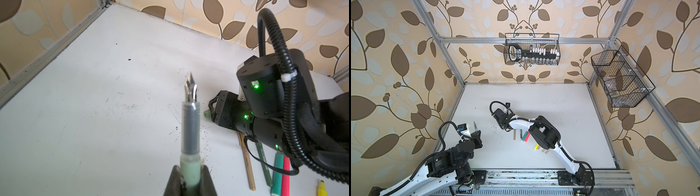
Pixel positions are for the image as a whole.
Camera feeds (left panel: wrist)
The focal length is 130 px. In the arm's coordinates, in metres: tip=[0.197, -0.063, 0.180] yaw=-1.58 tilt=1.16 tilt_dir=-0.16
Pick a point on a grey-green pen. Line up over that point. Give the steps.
Grey-green pen: pixel (190, 127)
Going straight down, the gripper lands at: (158, 193)
Gap right in the image ~ -0.013 m, ignoring height (the point only appears right of the landing spot because of the viewpoint)
Gap up in the image ~ 0.014 m
Image right, in the arm's axes = (cos(yaw), sin(yaw)) = (cos(-1.58), sin(-1.58)) = (-0.009, -1.000)
Image up, in the arm's axes = (-sin(yaw), cos(yaw)) = (1.000, -0.009)
Move = gap right * image right + gap up * image up = -0.013 * (-0.009, -1.000) + 0.014 * (1.000, -0.009) = (0.014, 0.013) m
Target = tip + move = (0.197, -0.063) + (0.014, 0.013) = (0.211, -0.050) m
Length of the move = sqrt(0.014**2 + 0.013**2) = 0.019 m
Lined up already (within 0.02 m)? 0.019 < 0.02, so yes
